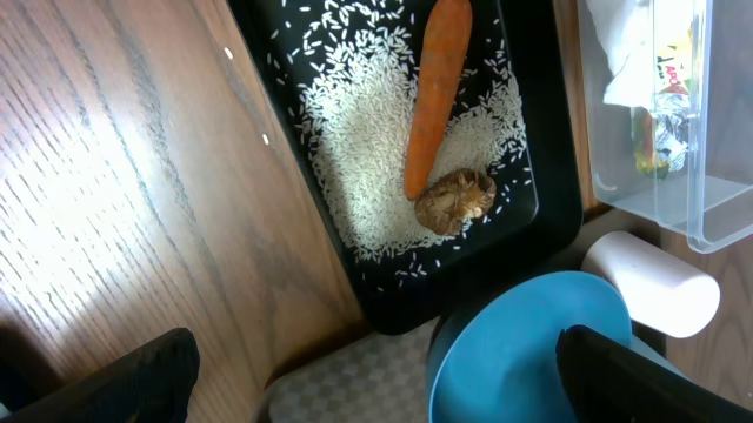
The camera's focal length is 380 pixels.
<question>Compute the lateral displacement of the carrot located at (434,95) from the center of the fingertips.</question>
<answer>Looks like 4 cm right.</answer>
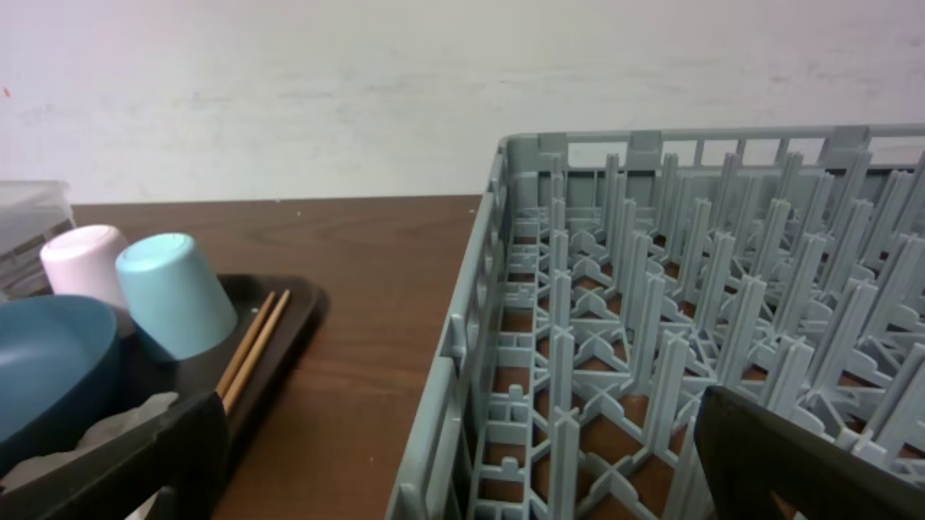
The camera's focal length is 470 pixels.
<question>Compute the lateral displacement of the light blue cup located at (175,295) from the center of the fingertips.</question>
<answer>Looks like 21 cm left.</answer>
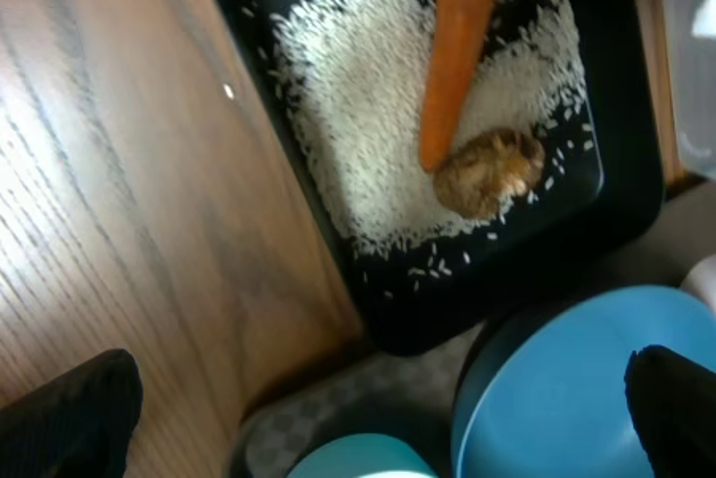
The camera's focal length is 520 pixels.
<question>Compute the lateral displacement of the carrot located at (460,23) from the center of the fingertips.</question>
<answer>Looks like 4 cm right.</answer>
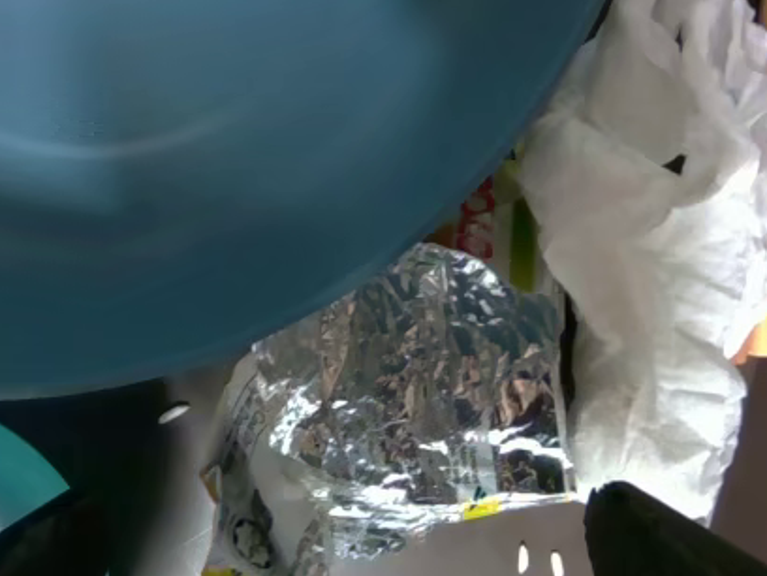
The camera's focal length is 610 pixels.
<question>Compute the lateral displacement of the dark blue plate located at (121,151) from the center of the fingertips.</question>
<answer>Looks like 5 cm left.</answer>
